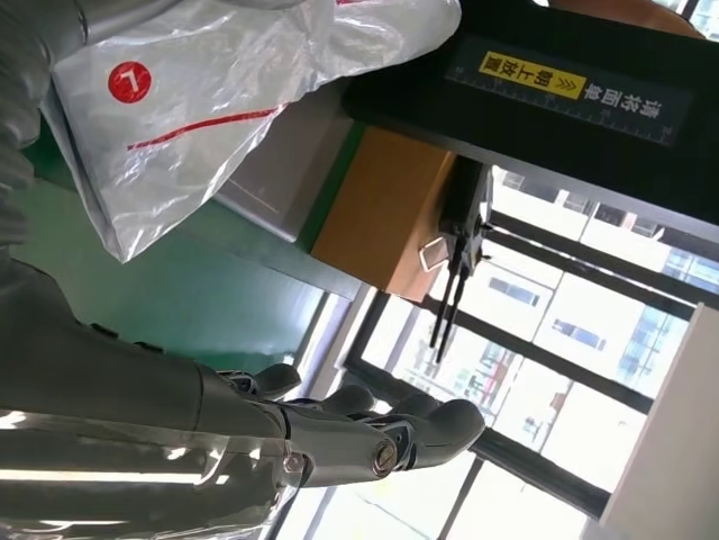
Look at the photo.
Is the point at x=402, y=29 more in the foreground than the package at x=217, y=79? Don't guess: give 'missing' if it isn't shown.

no

